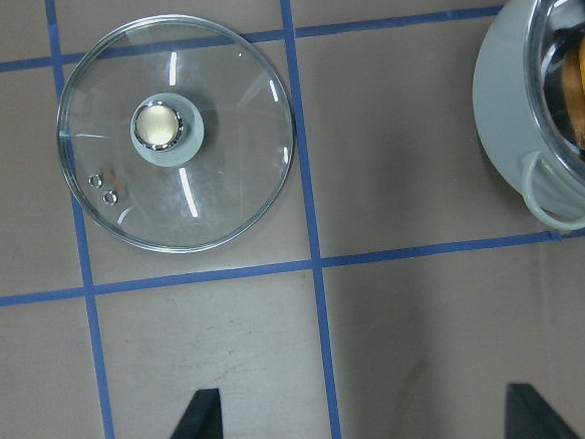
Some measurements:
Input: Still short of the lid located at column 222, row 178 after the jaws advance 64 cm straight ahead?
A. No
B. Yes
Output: A
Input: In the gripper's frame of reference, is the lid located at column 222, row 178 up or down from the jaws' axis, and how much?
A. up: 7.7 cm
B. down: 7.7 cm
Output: A
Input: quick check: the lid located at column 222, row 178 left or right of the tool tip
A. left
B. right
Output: A
